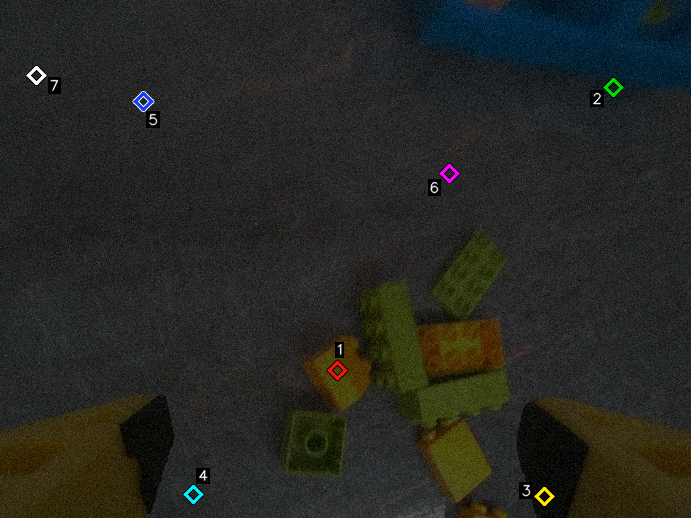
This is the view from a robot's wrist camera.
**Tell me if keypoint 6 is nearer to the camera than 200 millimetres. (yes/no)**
no

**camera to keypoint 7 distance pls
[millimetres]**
247

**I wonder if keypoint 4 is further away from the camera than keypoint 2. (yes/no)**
no

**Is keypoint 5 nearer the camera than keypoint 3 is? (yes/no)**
no

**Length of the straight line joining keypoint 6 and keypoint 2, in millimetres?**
224

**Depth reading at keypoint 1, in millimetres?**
234

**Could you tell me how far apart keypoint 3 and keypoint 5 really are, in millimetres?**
284

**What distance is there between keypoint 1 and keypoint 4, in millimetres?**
102

